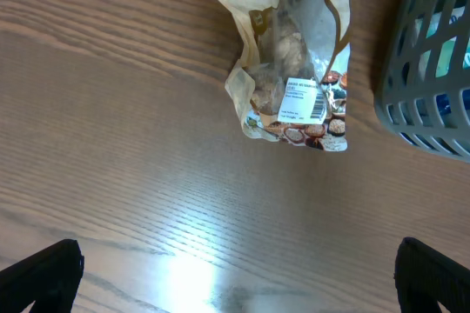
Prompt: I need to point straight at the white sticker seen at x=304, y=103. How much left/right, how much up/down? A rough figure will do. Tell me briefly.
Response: That's 81 millimetres to the right and 2 millimetres up.

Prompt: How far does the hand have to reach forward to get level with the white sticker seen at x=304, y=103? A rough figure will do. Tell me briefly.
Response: 184 millimetres more.

